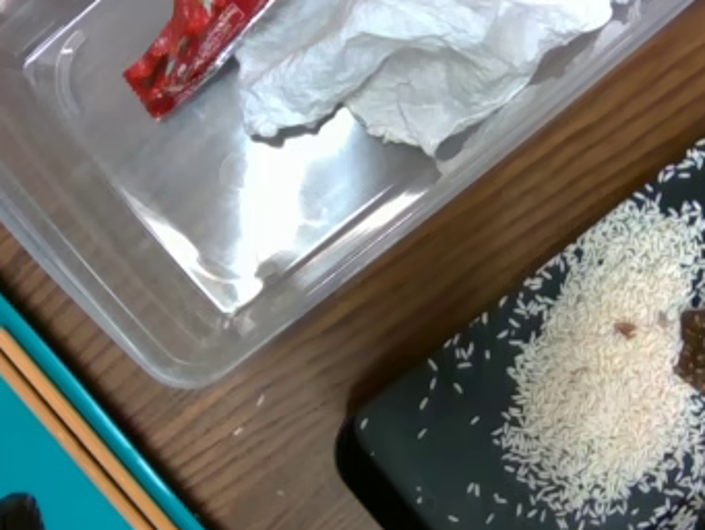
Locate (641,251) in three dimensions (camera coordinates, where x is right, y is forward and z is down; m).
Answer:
(0.148, 0.339, -0.007)

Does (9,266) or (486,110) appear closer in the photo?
(486,110)

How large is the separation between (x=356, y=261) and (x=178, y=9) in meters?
0.135

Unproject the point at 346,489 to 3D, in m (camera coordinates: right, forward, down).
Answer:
(-0.003, 0.347, 0.117)

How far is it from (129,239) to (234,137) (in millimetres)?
72

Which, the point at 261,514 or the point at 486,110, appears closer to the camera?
the point at 486,110

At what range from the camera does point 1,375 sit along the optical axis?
13.14 inches

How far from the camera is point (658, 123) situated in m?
0.342

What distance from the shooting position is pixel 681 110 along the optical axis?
1.122 ft

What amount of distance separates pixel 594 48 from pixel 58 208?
0.264 m

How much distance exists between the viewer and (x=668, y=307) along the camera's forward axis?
341mm

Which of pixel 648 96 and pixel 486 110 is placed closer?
pixel 486 110

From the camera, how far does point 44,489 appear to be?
338 mm

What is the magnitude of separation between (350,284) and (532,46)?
5.53 inches

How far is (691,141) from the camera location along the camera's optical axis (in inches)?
13.50

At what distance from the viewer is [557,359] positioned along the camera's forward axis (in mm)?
341

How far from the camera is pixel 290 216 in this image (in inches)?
13.29

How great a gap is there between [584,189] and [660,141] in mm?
47

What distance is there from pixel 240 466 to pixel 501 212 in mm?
187

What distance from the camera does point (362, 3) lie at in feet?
0.891

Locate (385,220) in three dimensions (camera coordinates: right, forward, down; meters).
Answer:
(0.017, 0.337, -0.022)
